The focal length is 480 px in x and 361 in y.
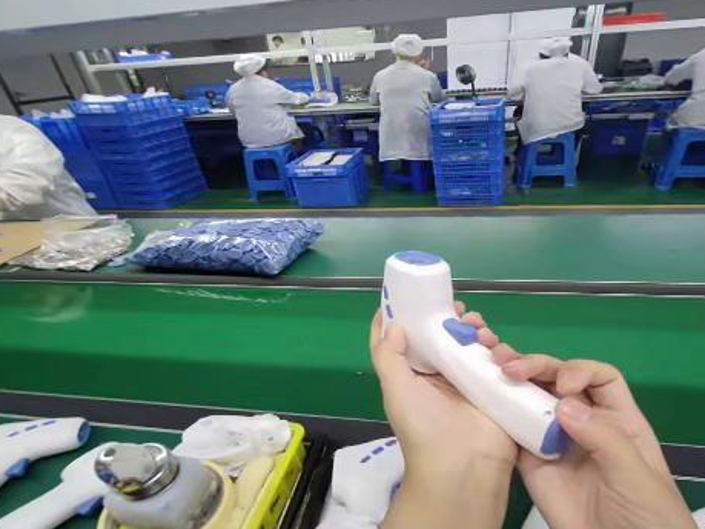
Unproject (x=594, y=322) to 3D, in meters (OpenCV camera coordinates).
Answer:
(0.409, 0.130, 0.766)

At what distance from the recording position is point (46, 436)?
488mm

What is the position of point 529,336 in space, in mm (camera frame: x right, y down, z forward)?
(315, 169, 812)

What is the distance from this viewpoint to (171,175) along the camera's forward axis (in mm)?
4364

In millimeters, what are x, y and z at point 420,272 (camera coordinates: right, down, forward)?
(38, 6, 260)

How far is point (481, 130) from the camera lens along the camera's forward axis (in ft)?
10.128

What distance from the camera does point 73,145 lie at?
4.172 meters

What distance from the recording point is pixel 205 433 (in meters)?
0.419

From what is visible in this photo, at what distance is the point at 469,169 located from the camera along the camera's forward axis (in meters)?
3.267

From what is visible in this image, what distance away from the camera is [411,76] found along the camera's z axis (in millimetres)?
3373

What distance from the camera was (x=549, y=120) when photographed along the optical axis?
130.30 inches

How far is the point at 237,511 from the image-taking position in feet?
1.135
